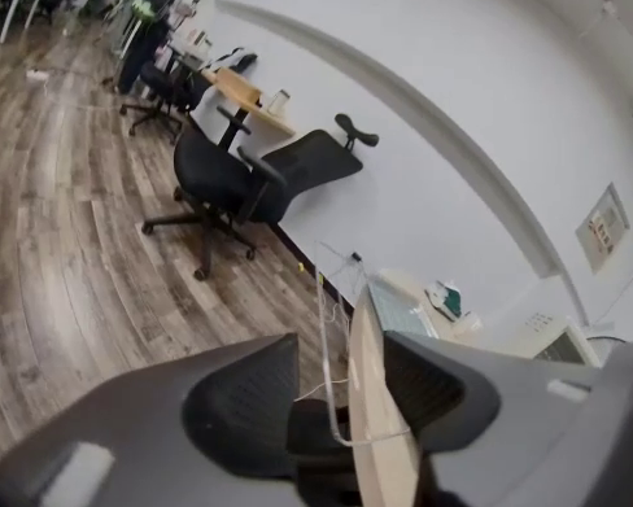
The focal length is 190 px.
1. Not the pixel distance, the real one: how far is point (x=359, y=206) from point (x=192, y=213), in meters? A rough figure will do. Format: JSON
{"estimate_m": 1.05}
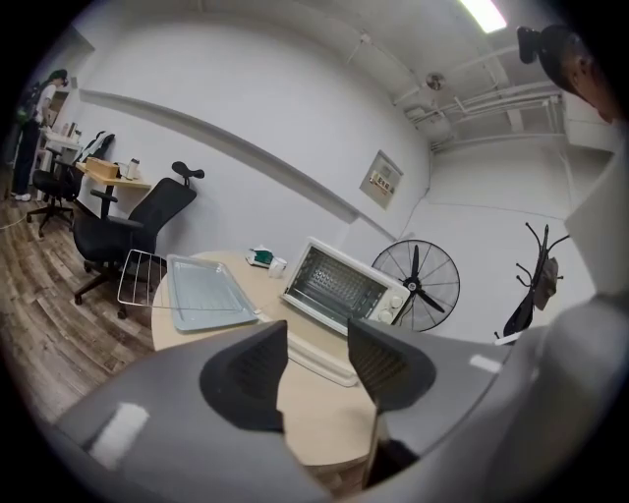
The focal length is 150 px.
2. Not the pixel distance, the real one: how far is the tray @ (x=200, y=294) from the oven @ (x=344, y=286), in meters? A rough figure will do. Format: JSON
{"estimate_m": 0.62}
